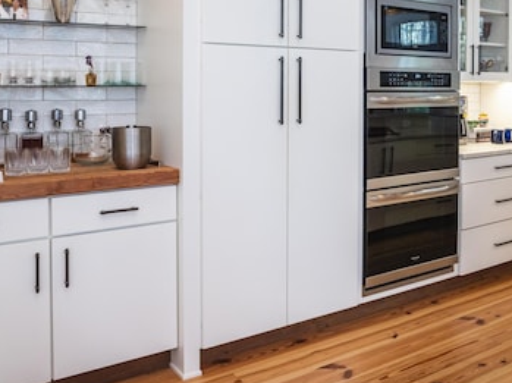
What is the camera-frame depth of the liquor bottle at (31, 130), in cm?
270.3
